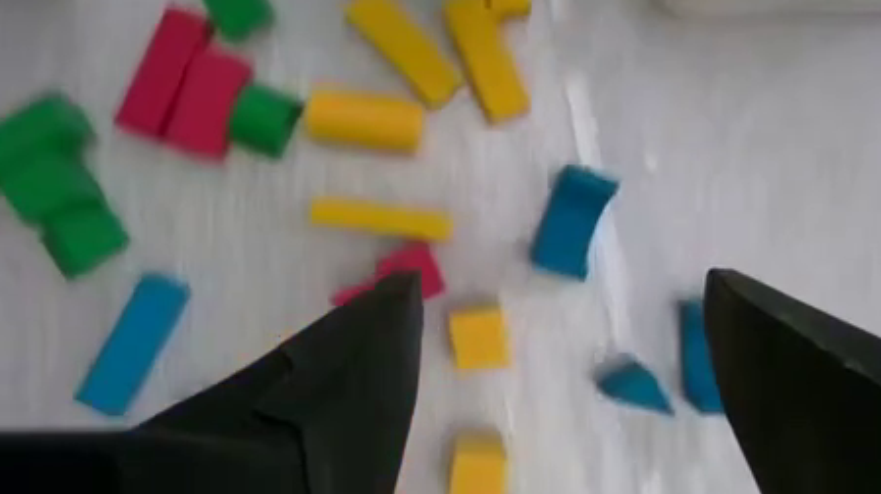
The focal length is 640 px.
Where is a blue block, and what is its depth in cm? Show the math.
Position in the image: (571, 220)
Opposite edges: (554, 273), (591, 170)
Span in the image = √((591 - 554)² + (273 - 170)²) = 109 px
True span ≈ 6.0 cm
Depth = focal length × true span / span in the image = 640 × 6.0 / 109 = 35.2 cm
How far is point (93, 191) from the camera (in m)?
0.35
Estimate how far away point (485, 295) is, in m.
0.37
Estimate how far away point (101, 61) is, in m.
0.37
